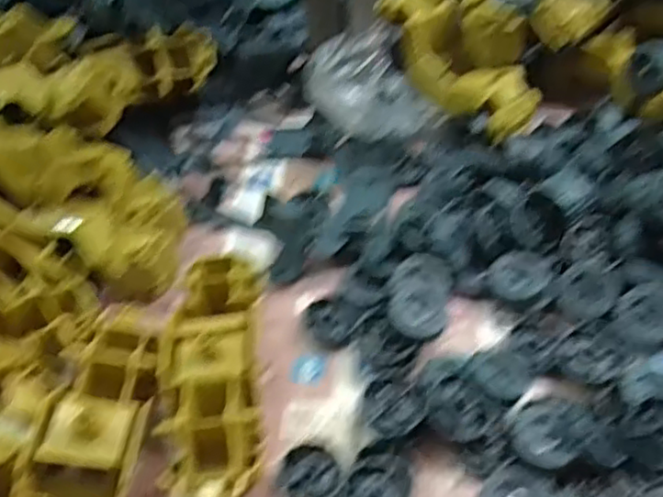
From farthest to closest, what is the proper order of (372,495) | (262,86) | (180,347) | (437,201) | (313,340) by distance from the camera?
(262,86), (437,201), (313,340), (180,347), (372,495)

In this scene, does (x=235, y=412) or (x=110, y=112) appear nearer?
(x=235, y=412)

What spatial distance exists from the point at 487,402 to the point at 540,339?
6.9 centimetres

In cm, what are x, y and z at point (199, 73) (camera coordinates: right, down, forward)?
(-11.6, -15.4, 59.7)

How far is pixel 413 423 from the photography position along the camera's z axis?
398mm

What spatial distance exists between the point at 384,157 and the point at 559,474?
0.279m

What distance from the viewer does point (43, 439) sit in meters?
0.378

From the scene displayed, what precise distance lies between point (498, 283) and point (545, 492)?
14.5 cm

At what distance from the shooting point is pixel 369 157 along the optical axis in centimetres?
56.3

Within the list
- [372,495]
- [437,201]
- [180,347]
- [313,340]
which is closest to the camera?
[372,495]

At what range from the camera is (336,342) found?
462mm

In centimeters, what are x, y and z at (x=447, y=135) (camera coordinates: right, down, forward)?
(10.0, -9.7, 58.3)

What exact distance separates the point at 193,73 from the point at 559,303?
0.362 m

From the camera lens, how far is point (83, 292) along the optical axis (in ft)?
1.602

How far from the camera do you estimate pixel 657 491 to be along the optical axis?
379 mm

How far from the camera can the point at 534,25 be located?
56.6 centimetres

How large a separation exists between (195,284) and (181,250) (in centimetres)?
8.0

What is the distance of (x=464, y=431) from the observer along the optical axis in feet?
1.305

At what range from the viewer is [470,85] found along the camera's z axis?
56.7cm

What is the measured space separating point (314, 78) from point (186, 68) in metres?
0.125

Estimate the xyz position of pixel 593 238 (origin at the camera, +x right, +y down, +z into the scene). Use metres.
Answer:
(0.187, -0.007, 0.485)

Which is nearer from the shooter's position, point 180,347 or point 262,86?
point 180,347

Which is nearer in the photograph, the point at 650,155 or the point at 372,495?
the point at 372,495
